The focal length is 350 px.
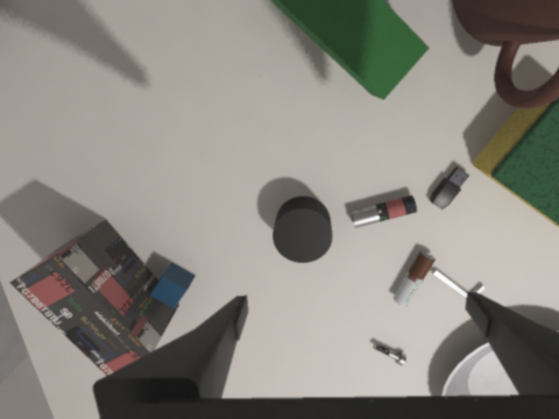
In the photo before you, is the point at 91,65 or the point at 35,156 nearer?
the point at 91,65

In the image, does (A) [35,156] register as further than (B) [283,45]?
Yes

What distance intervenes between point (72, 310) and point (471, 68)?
327mm

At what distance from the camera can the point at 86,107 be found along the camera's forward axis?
0.887ft

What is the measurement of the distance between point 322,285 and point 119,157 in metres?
0.194

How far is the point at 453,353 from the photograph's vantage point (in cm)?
32.6

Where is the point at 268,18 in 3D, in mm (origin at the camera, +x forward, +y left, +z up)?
(237, 7, 128)

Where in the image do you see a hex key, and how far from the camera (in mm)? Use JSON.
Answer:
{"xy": [455, 285], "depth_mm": 294}

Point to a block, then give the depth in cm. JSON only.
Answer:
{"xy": [360, 38], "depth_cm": 19.3}

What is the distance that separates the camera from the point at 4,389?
1289 mm

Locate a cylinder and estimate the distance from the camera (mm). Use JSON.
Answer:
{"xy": [303, 229], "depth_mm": 261}

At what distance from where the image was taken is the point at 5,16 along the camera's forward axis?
0.253m

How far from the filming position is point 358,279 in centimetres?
30.5

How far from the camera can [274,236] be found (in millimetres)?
265

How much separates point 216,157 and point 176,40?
0.083 meters

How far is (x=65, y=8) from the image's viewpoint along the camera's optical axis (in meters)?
0.247

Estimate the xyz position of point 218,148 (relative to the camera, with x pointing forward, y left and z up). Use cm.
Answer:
(27.3, 4.5, 4.6)

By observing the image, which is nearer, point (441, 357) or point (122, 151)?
point (122, 151)

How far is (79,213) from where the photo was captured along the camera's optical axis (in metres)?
0.303

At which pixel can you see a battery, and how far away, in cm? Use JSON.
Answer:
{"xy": [383, 211], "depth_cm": 26.5}

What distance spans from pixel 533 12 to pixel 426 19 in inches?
3.30

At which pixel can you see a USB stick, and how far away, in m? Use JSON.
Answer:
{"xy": [448, 187], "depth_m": 0.258}
